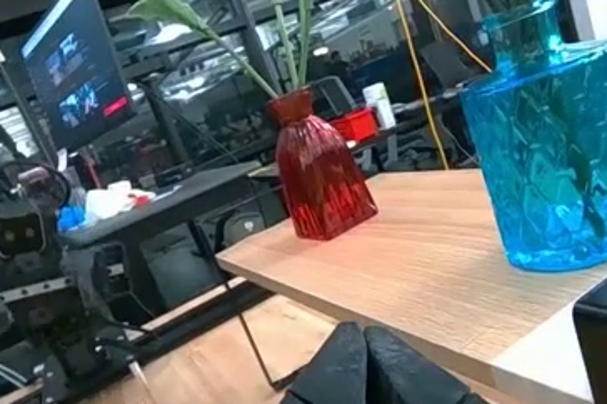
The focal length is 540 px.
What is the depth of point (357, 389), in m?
0.08
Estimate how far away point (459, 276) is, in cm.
26.5
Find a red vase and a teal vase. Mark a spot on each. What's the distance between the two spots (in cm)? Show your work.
Red vase: pixel (326, 189), depth: about 40.7 cm
Teal vase: pixel (547, 116), depth: about 21.3 cm
Gap across the image: about 8.5 cm
Depth gap = 40.7 - 21.3 = 19.4 cm
Distance = sqrt(gap across the image^2 + depth gap^2) = sqrt(8.5^2 + 19.4^2) = 21.2 cm
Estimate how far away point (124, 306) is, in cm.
121.0
